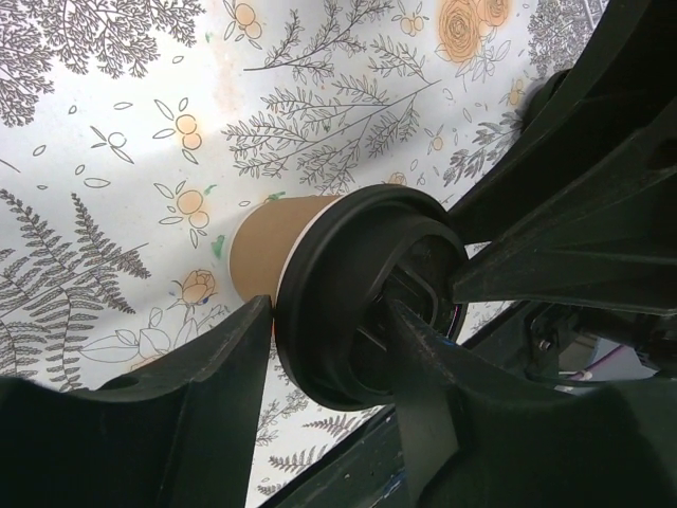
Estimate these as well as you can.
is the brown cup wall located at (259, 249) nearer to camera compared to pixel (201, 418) No.
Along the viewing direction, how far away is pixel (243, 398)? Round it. Around 10cm.
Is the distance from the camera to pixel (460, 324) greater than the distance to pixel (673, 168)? Yes.
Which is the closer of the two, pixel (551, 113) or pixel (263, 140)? Pixel (551, 113).
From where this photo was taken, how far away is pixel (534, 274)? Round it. Around 15cm.
